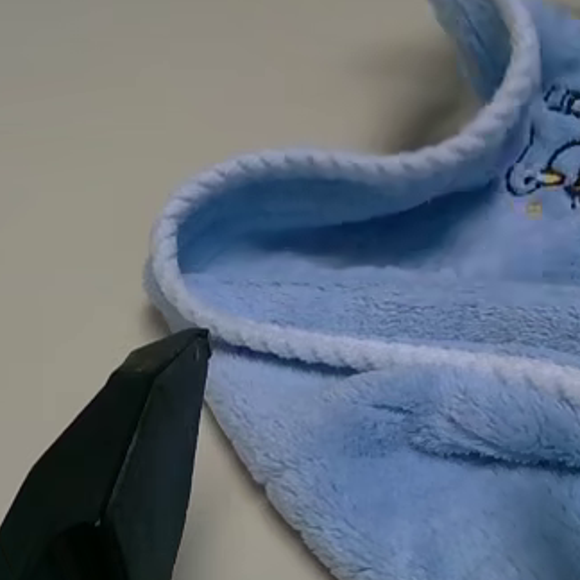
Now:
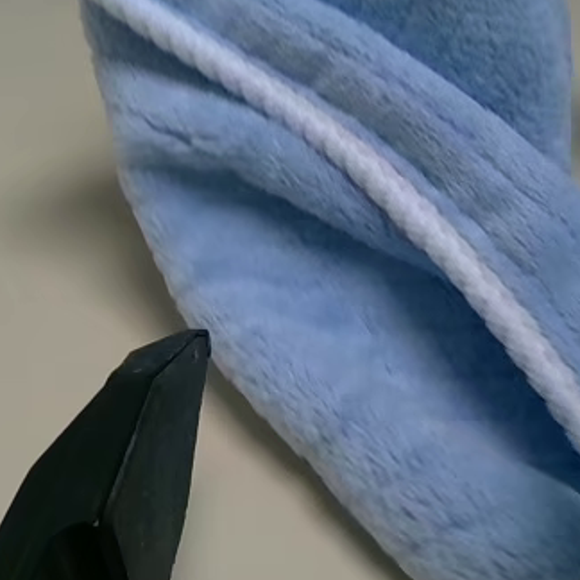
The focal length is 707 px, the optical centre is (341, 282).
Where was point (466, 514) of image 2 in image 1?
[391, 276]
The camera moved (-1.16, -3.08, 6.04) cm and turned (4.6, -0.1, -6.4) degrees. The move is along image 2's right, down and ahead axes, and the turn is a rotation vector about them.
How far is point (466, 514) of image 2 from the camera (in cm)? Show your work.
Same point in image 1: (391, 276)
Lens distortion: small
With the camera's turn undone = (391, 276) rotated by (-4.6, 0.1, 6.4) degrees = (390, 338)
Parallax in y = 338 − 514 = -176 px
Pixels from centre = 338 − 282 = 56 px
Depth = (focal length × move down − pixels from centre × move ahead) ÷ parallax = (707 × (-3.08) − 56 × 6.04) ÷ (-176) = (-2177.56 − 338.24) ÷ (-176) = -2515.8 ÷ (-176) = 14.3 cm
